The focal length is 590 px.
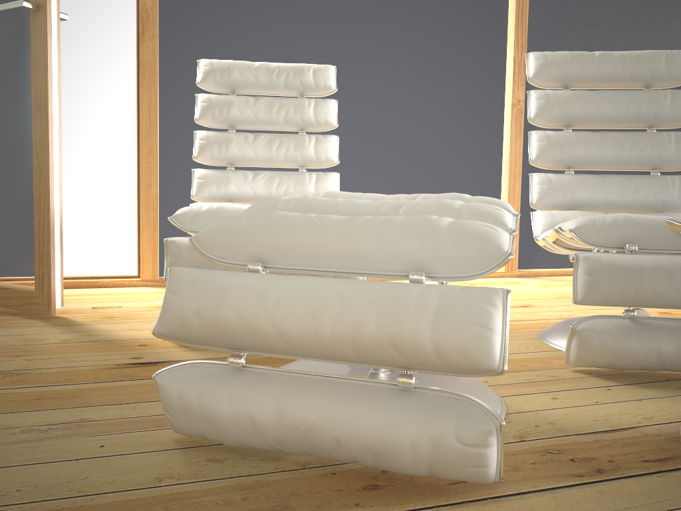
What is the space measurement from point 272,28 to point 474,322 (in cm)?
230

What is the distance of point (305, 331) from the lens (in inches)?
34.4

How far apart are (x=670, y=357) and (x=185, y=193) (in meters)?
2.04

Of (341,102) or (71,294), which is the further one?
(341,102)

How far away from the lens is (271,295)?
35.5 inches

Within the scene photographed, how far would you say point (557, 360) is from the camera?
1.58 metres

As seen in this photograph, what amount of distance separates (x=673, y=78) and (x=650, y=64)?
10cm

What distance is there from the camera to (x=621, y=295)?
137 centimetres

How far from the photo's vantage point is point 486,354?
80 centimetres

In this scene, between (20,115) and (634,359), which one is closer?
(634,359)

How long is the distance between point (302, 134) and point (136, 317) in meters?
0.96

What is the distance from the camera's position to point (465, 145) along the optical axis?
311 cm

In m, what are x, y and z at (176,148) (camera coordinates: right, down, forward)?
(-0.74, -0.41, 2.67)

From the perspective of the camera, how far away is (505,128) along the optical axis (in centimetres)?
317

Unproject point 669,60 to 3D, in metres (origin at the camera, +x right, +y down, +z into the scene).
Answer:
(1.15, -0.62, 2.06)

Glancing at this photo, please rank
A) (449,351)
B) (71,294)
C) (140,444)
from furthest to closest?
1. (71,294)
2. (140,444)
3. (449,351)

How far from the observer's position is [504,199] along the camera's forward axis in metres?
3.20

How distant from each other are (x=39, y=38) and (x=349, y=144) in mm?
1453

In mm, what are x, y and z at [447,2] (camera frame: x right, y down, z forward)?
(550, -1201, 3017)

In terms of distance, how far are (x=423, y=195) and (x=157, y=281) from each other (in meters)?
1.74

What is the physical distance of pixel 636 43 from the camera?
338 centimetres

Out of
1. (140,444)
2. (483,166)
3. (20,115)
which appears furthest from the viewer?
(483,166)

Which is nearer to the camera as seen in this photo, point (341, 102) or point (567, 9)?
point (341, 102)
